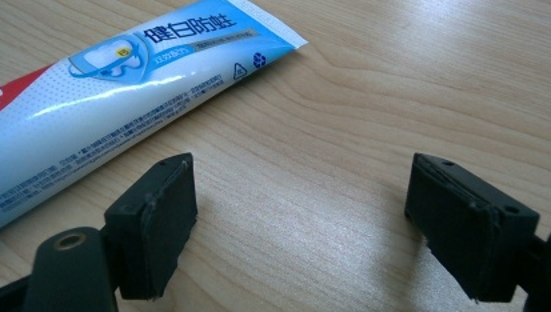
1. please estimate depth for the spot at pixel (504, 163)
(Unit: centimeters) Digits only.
11.4
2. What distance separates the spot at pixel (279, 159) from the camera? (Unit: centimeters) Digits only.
11.6
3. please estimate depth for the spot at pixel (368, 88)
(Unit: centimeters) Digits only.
13.3
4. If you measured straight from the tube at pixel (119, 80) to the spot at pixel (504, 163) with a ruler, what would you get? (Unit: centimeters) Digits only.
15.0
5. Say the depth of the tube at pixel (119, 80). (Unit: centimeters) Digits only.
10.2
